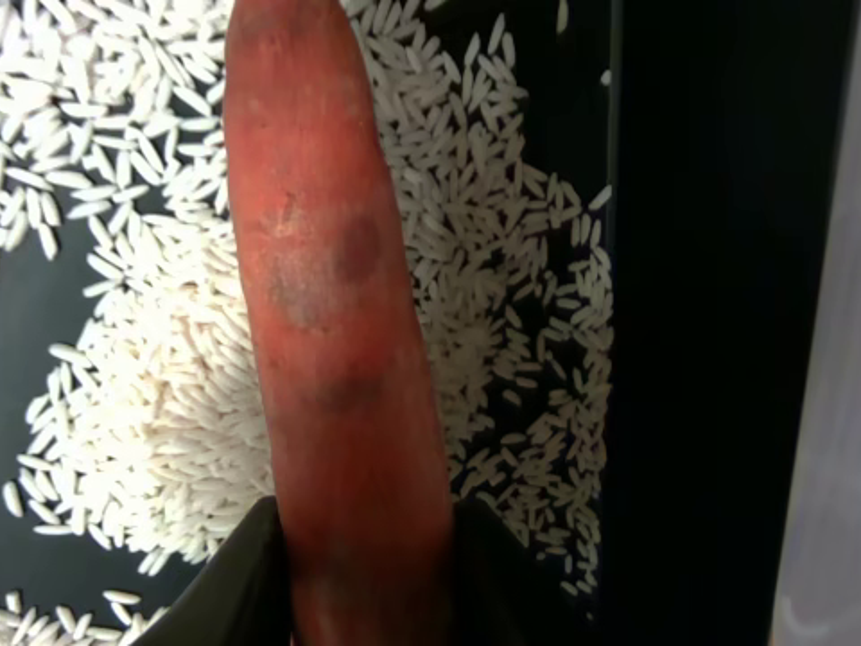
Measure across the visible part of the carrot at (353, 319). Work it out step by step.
Physical size: about 2.2 cm
Edges: (253, 334), (413, 311)
Size in pixels = sqrt((413 - 253)^2 + (334 - 311)^2) = 162 px
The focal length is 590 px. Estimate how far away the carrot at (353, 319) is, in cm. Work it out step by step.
Distance = focal length * physical size / size in pixels = 590 * 2.2 / 162 = 8.0 cm
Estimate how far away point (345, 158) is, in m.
0.077
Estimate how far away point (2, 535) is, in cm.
10.2
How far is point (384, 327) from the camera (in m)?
0.078
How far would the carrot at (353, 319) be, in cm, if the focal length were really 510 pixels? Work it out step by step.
Distance = focal length * physical size / size in pixels = 510 * 2.2 / 162 = 6.9 cm
